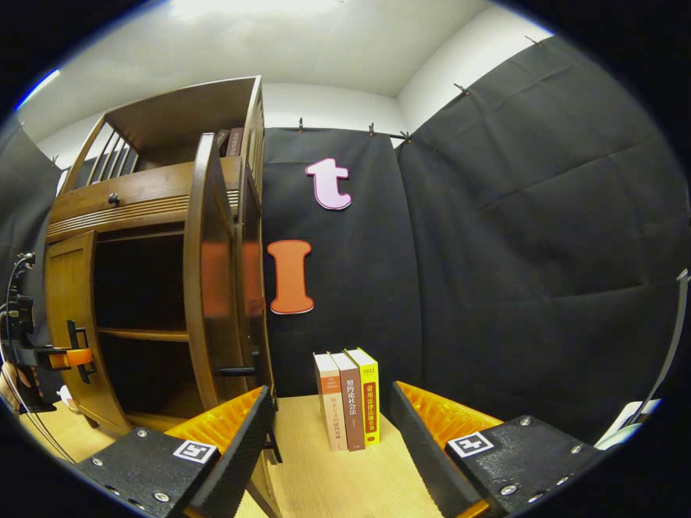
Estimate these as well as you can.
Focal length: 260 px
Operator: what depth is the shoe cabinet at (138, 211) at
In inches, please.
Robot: 14.4 in, roughly.
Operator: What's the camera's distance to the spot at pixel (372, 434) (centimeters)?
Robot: Its depth is about 46.3 cm.
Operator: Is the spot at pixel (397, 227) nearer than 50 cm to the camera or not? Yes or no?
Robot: no
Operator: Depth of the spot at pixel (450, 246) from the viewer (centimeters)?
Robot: The camera is 101.2 cm from the spot at pixel (450, 246).
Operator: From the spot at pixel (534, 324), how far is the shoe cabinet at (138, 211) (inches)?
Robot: Around 42.5 in, point to point.
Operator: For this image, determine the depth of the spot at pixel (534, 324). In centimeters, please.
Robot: Estimated at 58.8 cm.
